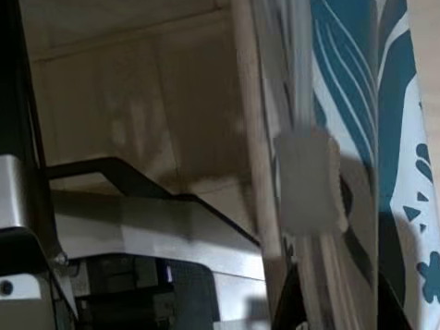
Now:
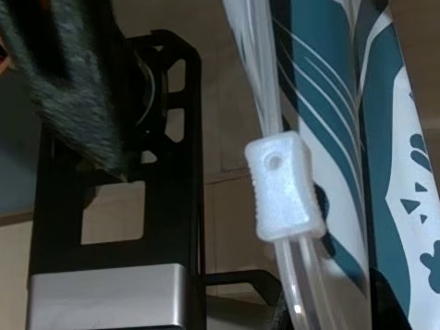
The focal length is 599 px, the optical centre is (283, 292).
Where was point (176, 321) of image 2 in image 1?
[17, 222]
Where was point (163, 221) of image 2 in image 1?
out of view
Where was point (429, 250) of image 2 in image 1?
moved
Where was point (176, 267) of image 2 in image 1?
[8, 159]
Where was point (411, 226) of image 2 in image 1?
moved
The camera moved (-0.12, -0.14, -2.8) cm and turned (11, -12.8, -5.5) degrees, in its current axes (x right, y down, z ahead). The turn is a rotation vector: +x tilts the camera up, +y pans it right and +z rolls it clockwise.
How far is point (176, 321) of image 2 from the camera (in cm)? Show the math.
Match in image 1: (17, 222)
Lens distortion: small
Without the rotation = (17, 222) rotated by (-11, 12.8, 5.5) degrees = (168, 321)
Parallax in x = 168 - 176 = -8 px, too small to triangulate
Depth ≈ 48.1 cm
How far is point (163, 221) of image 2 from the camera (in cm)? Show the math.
Match in image 1: out of view, so can't triangulate
Depth ≈ 52.0 cm
